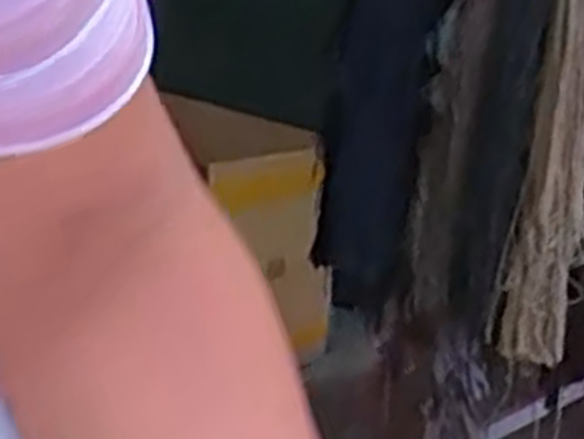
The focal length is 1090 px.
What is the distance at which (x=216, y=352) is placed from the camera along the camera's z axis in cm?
35.6

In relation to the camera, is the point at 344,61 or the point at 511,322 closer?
the point at 511,322

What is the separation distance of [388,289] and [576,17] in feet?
1.722

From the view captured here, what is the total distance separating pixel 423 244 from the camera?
59.39 inches

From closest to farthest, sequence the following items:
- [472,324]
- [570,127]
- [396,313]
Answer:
[570,127] < [472,324] < [396,313]

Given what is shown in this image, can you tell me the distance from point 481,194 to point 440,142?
0.104 metres

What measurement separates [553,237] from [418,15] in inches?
14.23

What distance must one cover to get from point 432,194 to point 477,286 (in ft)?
0.454

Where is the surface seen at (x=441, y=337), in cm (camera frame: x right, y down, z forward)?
(20.7, 16.3, 150.0)

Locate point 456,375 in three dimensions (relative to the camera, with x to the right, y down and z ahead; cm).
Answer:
(23.0, 21.6, 150.9)

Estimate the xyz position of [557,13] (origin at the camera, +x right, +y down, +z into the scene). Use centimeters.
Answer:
(31.5, -24.4, 129.5)

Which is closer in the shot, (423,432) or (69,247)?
(69,247)

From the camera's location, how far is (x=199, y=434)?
1.153 ft

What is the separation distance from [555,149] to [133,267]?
102.6 cm

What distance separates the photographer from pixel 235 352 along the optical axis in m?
0.358

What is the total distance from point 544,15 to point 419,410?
0.599m

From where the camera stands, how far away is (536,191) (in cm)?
132.8

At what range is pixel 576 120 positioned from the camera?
4.241 ft

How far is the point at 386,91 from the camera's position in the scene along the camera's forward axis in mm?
1497

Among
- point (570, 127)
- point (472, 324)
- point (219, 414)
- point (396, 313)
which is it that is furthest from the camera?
point (396, 313)

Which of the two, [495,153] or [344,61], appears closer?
[495,153]

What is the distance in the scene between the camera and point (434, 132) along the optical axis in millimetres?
1451

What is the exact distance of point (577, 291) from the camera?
1.311 m
